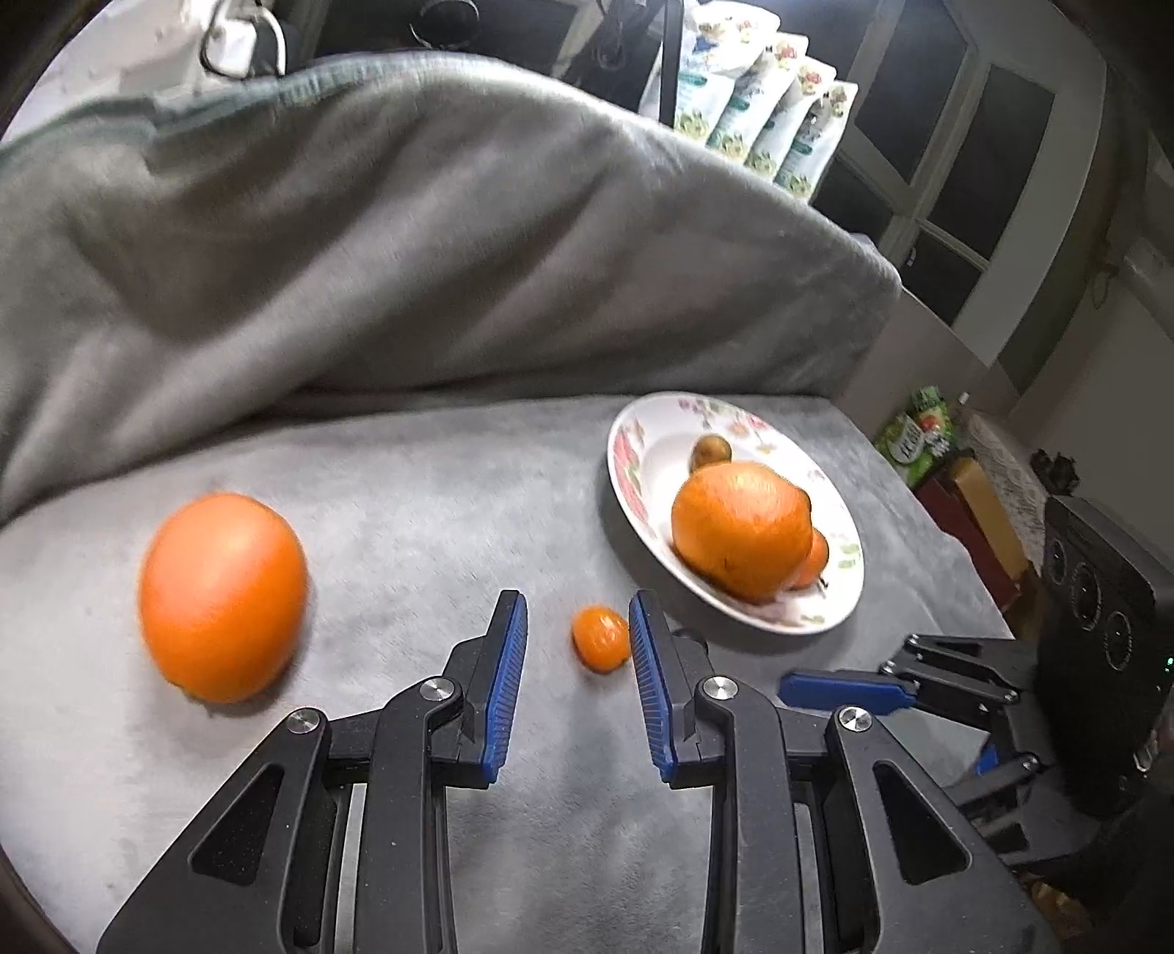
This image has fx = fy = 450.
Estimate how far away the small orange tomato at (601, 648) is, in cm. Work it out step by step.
Physical span ~ 2.9 cm
Opposite edges: (597, 604), (604, 674)
Span in pixels = sqrt((604 - 597)**2 + (674 - 604)**2) = 70 px
Depth = focal length * physical span / span in pixels = 450 * 2.9 / 70 = 18.6 cm
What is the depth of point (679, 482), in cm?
27.6
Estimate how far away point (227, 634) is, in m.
0.10
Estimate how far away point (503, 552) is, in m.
0.21
